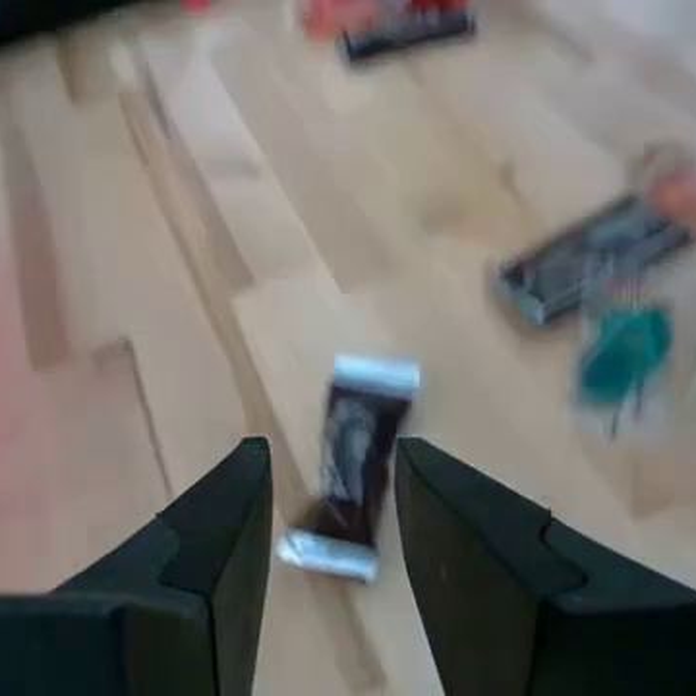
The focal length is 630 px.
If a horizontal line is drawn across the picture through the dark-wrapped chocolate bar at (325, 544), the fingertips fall above it.
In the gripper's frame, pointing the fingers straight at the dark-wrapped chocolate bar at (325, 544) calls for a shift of 0.1 in to the right and 2.4 in down.
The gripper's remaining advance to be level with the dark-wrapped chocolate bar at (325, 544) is 2.3 in.
